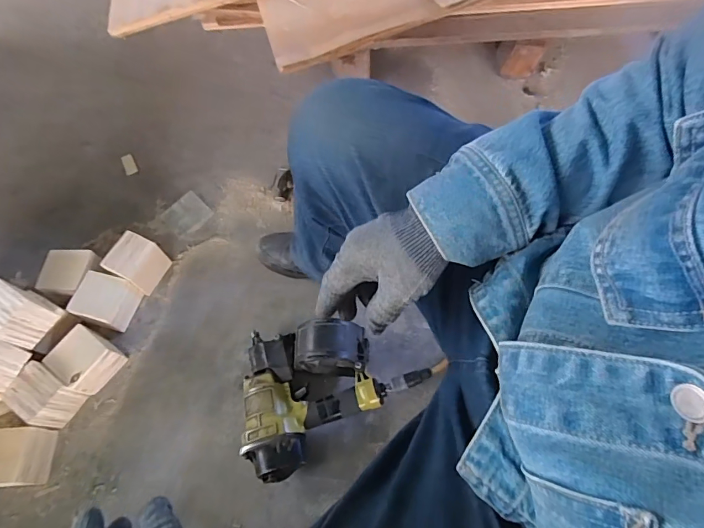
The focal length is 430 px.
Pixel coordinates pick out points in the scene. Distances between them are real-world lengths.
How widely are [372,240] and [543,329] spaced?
16.0 cm

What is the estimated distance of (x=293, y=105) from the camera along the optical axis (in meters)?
1.163

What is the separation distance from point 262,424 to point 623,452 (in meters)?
0.645

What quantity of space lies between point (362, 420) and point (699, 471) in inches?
27.40

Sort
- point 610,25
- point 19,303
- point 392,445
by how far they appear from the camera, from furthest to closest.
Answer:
point 610,25, point 19,303, point 392,445

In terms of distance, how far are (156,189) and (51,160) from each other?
0.337 metres

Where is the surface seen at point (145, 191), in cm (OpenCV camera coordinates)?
(-53.1, -18.6, 110.2)

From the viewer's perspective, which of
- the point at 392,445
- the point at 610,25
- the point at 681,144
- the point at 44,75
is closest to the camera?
the point at 681,144

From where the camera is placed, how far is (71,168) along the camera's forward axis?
3.779 ft

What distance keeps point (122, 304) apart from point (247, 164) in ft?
1.479

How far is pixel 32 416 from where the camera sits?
787 millimetres

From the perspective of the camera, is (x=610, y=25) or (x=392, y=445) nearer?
(x=392, y=445)

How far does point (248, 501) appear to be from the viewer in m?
0.794

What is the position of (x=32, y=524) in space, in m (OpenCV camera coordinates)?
(-0.592, 0.483, 0.796)

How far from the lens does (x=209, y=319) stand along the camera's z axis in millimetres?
926

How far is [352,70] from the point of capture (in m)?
1.178

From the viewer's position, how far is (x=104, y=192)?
1.121m

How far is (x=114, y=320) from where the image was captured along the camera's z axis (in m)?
0.901

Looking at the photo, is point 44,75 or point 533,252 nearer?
point 533,252

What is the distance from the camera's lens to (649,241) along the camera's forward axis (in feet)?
0.656

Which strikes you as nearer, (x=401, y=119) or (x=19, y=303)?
(x=401, y=119)

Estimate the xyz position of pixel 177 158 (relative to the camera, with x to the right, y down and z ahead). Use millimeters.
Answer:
(-451, -274, 1112)

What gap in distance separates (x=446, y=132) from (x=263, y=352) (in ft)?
1.806
